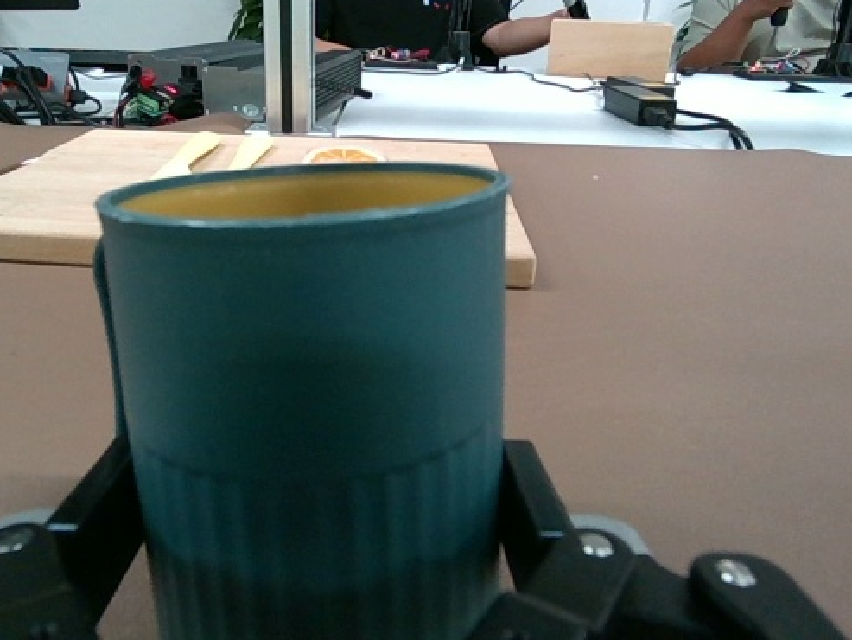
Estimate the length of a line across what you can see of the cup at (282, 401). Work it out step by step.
Actual size ≈ 6.4 cm
Edges: (123, 401), (502, 401)
Size in the image = 502 - 123 = 379 px
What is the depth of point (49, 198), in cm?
39.0
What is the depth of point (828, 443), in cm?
21.8
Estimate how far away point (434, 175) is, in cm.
14.6
